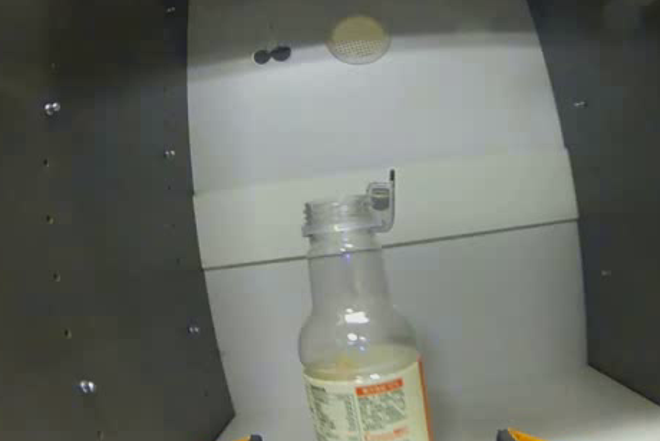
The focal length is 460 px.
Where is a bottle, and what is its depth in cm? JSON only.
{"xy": [357, 341], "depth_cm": 19.1}
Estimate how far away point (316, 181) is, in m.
0.36
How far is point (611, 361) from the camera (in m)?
0.33
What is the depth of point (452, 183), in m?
0.36
